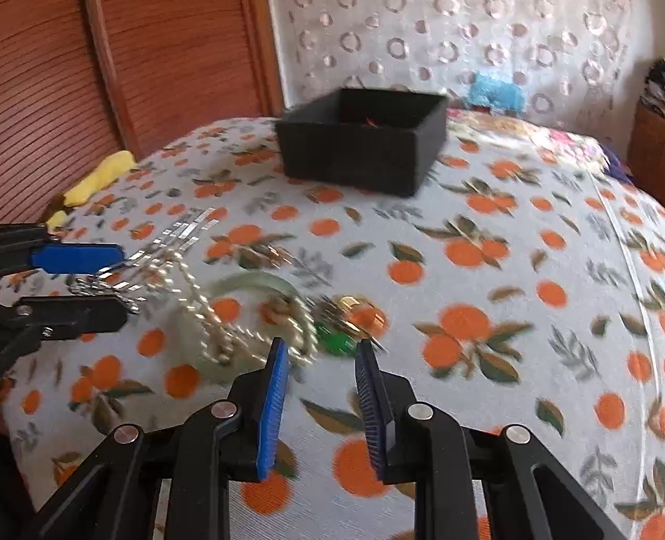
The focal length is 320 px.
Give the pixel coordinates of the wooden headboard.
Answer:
(33, 46)

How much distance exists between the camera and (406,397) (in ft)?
0.29

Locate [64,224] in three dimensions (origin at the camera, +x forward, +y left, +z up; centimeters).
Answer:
(30.9, 34.4, 5.9)

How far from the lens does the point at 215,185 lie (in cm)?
30.3

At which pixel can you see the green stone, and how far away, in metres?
[336, 342], 0.158 metres

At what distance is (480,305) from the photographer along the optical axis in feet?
0.55

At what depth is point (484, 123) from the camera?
44.71 inches

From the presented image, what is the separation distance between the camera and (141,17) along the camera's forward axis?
63.9cm

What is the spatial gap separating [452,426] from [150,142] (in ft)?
3.61

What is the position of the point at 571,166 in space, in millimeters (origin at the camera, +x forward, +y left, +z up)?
(273, -265, 114)

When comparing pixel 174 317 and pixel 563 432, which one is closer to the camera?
pixel 563 432

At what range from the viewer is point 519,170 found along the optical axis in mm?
270

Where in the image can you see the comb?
(176, 238)

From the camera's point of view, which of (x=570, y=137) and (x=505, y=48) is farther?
(x=505, y=48)

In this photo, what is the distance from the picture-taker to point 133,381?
0.493ft

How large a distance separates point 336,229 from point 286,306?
0.07 m

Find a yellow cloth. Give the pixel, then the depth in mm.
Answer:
(96, 177), 555 mm

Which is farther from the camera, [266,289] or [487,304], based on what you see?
[266,289]

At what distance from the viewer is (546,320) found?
151mm

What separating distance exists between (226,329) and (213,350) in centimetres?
1.4

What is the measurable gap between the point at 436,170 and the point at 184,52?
3.487ft
